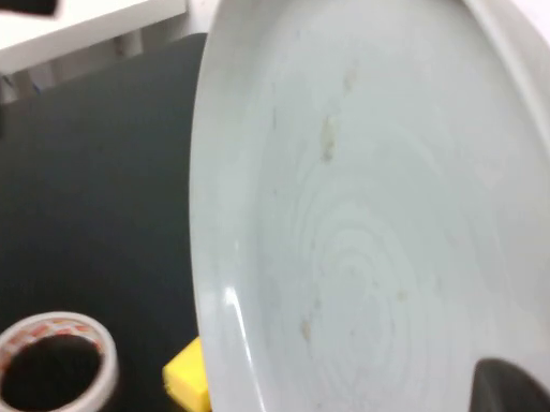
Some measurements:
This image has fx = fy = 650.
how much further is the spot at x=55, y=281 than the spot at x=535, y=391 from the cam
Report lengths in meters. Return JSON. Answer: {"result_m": 0.432}
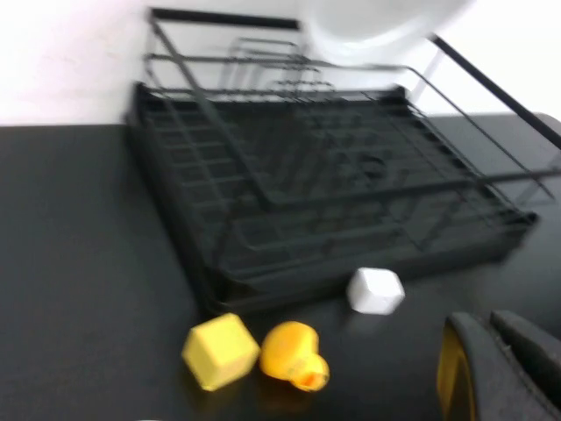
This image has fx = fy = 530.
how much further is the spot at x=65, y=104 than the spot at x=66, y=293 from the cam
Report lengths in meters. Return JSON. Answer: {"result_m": 0.162}
